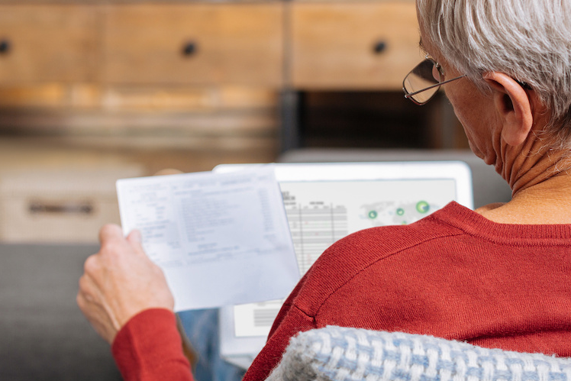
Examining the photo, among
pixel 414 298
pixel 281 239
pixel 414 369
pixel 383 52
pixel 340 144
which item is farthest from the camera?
pixel 340 144

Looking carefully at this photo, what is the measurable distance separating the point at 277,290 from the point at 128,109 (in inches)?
241

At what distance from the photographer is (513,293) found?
2.13 ft

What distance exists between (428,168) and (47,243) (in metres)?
1.23

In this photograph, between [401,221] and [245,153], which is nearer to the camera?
[401,221]

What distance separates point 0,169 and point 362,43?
330cm

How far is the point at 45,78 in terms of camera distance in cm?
260

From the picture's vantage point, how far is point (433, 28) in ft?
2.36

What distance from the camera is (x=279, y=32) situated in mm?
2555

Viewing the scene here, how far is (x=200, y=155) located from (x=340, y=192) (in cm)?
484

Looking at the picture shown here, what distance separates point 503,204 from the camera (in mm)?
726

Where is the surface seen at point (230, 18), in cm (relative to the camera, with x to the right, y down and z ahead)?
(-15, -46, 255)

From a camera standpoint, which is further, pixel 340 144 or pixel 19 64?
pixel 340 144

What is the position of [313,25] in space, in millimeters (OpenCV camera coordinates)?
(74, -438, 2548)

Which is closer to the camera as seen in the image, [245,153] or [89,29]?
[89,29]

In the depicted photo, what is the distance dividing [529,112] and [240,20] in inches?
75.0

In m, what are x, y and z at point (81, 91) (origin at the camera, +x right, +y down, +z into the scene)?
(-1.50, -0.73, 7.00)

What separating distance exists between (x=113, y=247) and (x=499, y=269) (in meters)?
0.43

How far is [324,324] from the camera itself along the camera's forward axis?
659 millimetres

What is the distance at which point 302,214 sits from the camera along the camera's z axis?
3.75 ft

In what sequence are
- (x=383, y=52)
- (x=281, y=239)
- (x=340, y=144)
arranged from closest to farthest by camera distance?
(x=281, y=239) → (x=383, y=52) → (x=340, y=144)

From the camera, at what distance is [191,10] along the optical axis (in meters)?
2.56

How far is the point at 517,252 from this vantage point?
0.65 m
